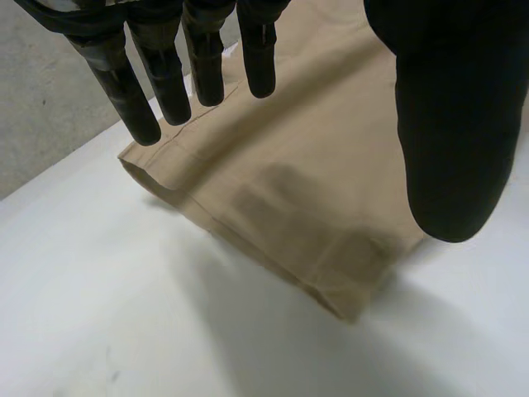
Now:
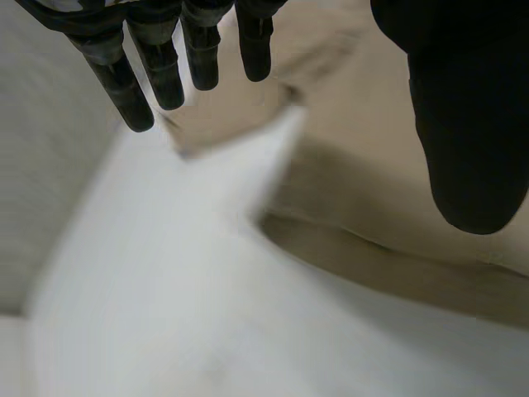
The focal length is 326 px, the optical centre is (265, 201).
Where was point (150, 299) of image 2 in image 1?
[40, 298]
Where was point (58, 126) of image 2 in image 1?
[54, 95]
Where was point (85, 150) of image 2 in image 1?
[71, 128]
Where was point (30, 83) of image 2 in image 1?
[47, 45]
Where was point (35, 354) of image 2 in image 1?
out of view
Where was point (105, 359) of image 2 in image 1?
out of view
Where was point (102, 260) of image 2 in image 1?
[22, 238]
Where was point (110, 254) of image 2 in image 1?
[33, 235]
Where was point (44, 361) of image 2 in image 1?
out of view
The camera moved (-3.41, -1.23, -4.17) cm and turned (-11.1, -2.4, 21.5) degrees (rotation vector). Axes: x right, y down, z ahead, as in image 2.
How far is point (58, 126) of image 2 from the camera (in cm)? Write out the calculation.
In image 1: (54, 95)
Lens distortion: small
Corrected for the turn = (54, 95) rotated by (11.1, 2.4, -21.5) degrees = (25, 114)
Disparity in x = 25 - 58 = -33 px
Pixels from centre = 25 - 265 = -240 px
Depth = (focal length * move right - pixels from centre * move ahead) / disparity = (326 * (-3.41) - (-240) * (-4.17)) / (-33) = (-1111.66 - 1000.8) / (-33) = -2112.46 / (-33) = 64.0 cm
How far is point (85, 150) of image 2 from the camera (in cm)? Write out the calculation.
In image 1: (71, 128)
Lens distortion: small
Corrected for the turn = (71, 128) rotated by (11.1, 2.4, -21.5) degrees = (56, 140)
Disparity in x = 56 - 85 = -29 px
Pixels from centre = 56 - 265 = -209 px
Depth = (focal length * move right - pixels from centre * move ahead) / disparity = (326 * (-3.41) - (-209) * (-4.17)) / (-29) = (-1111.66 - 871.53) / (-29) = -1983.19 / (-29) = 68.4 cm
